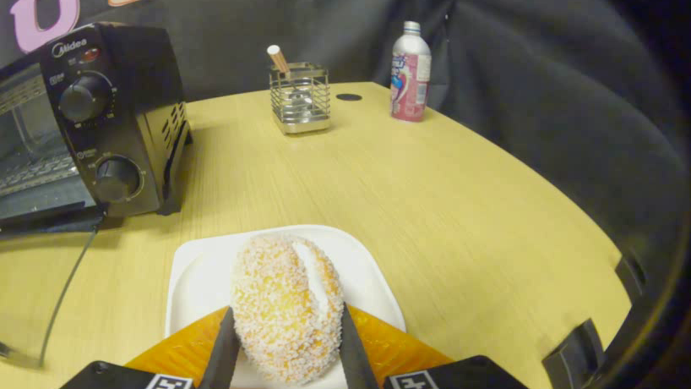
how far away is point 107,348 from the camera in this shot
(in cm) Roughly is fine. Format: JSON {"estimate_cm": 10}
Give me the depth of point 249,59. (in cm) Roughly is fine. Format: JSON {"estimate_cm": 57}
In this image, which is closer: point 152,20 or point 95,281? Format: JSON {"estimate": "point 95,281"}
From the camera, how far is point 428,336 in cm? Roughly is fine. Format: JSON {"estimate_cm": 15}
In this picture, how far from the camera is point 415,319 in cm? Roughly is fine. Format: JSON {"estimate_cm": 16}
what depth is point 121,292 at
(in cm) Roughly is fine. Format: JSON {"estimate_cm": 14}
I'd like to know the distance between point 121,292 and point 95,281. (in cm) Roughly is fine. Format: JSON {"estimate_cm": 3}
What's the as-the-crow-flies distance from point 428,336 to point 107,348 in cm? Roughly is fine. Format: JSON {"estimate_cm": 22}
